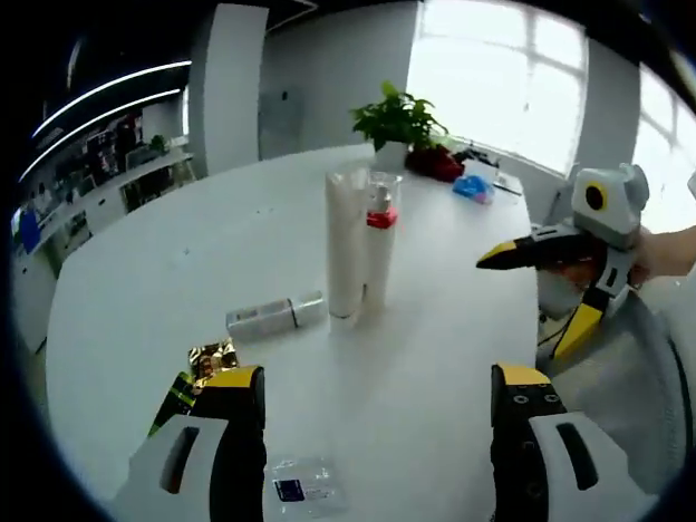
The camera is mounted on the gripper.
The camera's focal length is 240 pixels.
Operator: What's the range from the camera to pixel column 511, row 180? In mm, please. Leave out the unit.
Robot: 1198
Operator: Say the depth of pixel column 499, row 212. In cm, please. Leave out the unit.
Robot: 64.6
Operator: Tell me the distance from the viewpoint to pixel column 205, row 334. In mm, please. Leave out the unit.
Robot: 251
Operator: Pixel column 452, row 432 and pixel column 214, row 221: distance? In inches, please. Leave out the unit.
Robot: 23.6
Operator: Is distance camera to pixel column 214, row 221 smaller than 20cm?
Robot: No
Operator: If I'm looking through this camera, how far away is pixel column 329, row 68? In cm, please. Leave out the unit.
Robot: 202.8
